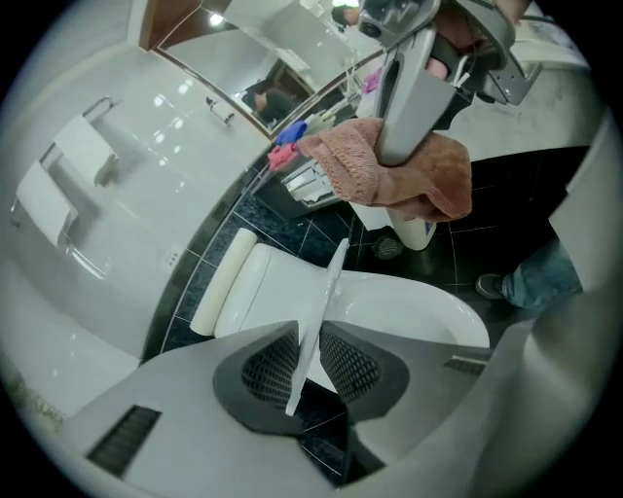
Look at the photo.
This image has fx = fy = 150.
Q: Please report the distance between the lens and the spot at column 419, row 143.
A: 8.1 cm.
Q: Is it the spot at column 293, row 131 or the spot at column 389, row 195 that's closer to the camera?
A: The spot at column 389, row 195.
Q: Find the depth of the spot at column 249, row 182.
A: 62.4 cm.
Q: Measured from the camera, is the spot at column 317, row 194 farther than the spot at column 391, row 135? Answer yes or no.
A: Yes.
Q: Tell me the distance between the camera and the spot at column 192, row 169.
A: 45.2 cm.
Q: how far is it the spot at column 249, row 182 to the spot at column 293, row 131
A: 29.5 cm.
